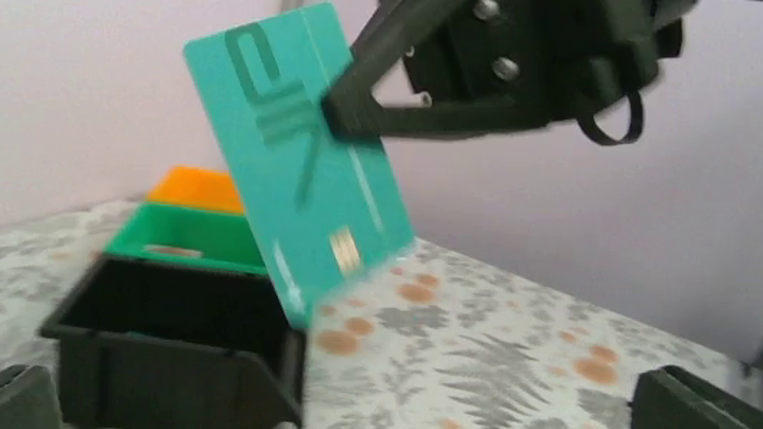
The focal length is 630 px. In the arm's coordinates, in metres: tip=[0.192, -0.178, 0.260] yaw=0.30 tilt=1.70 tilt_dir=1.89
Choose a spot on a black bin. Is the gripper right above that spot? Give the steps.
Black bin: at (169, 344)
Spot straight below the gripper: below the image
Error right in the image ≈ -0.089 m
Error up in the image ≈ 0.266 m
Image right, in the arm's axes = (cos(yaw), sin(yaw)) = (cos(0.30), sin(0.30)) = (0.955, 0.296)
Image up, in the arm's axes = (-sin(yaw), cos(yaw)) = (-0.296, 0.955)
Move = error right × image right + error up × image up = -0.089 × (0.955, 0.296) + 0.266 × (-0.296, 0.955) = (-0.164, 0.228) m
New position = tip + move = (0.192, -0.178) + (-0.164, 0.228) = (0.028, 0.050) m
Length of the move = √((-0.164)² + 0.228²) = 0.281 m
Lined up (within 0.02 m)? 0.281 ≥ 0.02, so no
